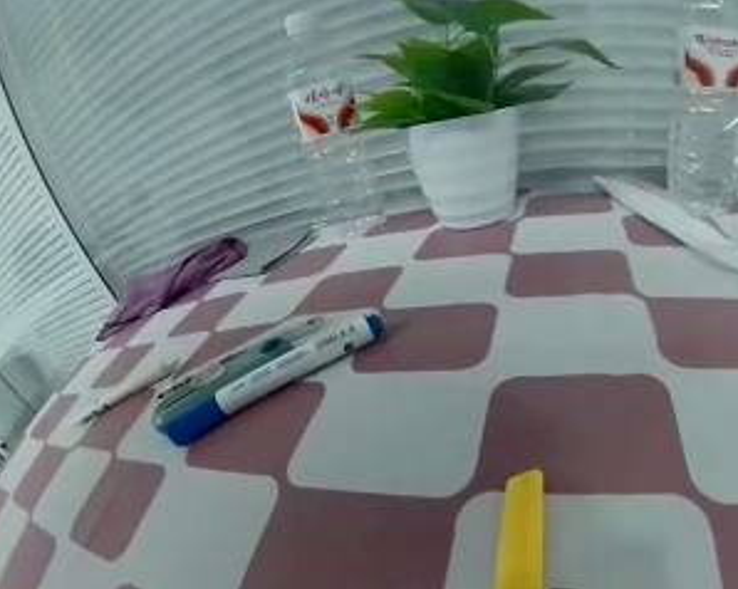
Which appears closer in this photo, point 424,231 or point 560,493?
point 560,493

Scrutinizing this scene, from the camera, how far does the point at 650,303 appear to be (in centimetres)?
17.9

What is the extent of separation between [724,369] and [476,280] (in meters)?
0.17

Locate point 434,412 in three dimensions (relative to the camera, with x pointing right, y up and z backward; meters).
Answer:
(0.029, -0.054, -0.170)

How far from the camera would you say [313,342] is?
24.1 cm

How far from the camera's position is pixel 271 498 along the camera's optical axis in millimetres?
164

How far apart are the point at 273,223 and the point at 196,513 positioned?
0.47 meters

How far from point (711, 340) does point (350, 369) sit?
205 millimetres

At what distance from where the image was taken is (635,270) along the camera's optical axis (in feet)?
0.70

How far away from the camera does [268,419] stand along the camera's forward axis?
0.22 m

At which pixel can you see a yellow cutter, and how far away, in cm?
(521, 538), 9.4 cm

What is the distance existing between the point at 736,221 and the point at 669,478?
0.926 feet

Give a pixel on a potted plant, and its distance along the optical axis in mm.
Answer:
(459,87), 296 mm

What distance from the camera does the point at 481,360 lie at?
0.620 ft

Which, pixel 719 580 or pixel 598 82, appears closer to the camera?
pixel 719 580

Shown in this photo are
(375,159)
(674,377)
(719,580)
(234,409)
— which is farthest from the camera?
(375,159)

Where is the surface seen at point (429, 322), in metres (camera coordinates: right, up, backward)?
(0.037, -0.017, -0.239)

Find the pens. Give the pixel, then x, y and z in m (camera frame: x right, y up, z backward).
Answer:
(268, 367), at (-0.062, -0.042, -0.237)

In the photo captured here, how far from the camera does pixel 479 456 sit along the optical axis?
13.7 cm

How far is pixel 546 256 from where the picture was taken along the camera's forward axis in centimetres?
26.5
